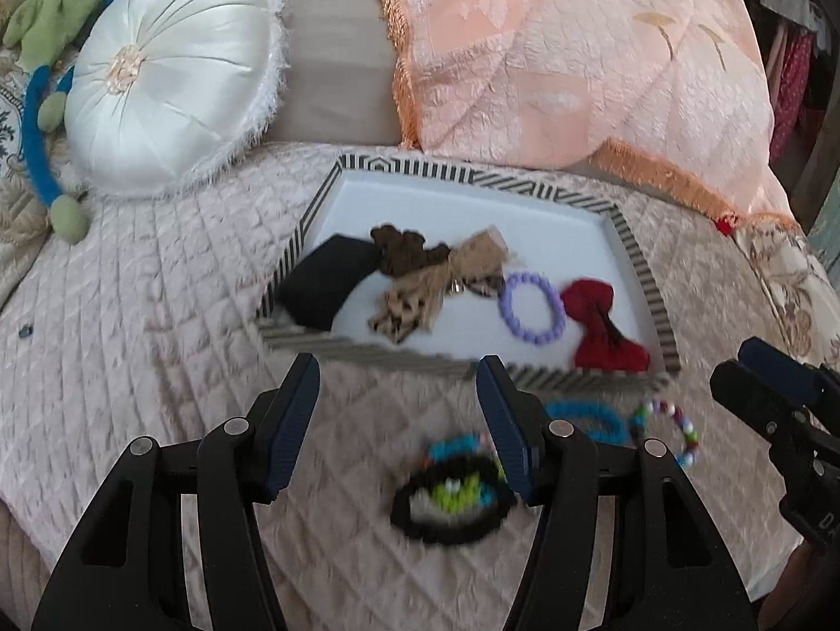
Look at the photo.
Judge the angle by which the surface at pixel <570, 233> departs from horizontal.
2°
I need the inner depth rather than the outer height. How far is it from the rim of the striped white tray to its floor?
1.3 inches
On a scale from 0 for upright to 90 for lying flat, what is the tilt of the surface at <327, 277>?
67°
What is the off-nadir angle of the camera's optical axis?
37°
